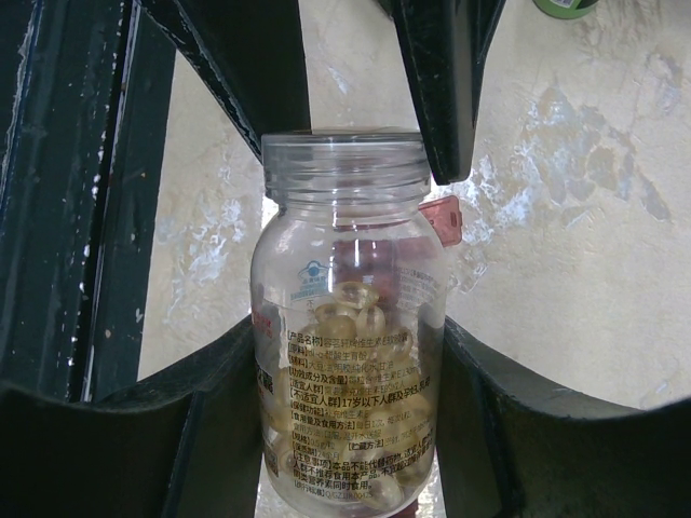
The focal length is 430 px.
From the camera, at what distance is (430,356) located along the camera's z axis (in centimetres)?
10.5

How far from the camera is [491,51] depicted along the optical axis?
0.295 metres

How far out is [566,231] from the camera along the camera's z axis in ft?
0.894

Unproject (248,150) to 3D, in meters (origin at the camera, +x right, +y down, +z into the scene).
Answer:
(-0.072, -0.078, 0.288)

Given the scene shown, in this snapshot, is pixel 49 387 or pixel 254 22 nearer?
pixel 254 22

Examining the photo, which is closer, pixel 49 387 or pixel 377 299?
pixel 377 299

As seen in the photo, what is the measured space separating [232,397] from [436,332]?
0.165 ft

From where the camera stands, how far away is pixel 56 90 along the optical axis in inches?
11.60

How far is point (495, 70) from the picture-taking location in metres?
0.292

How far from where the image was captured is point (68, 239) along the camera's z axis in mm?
278

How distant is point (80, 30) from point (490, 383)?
1.209ft

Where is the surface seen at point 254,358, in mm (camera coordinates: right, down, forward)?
(-25, 23, 107)

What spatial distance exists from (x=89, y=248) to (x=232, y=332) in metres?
0.218

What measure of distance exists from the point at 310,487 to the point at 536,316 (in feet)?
0.668

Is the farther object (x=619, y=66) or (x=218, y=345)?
(x=619, y=66)

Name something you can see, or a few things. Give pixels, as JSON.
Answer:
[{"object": "clear bottle", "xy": [346, 216]}]

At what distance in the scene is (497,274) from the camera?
26.9 centimetres

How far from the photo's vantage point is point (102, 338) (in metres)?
0.279
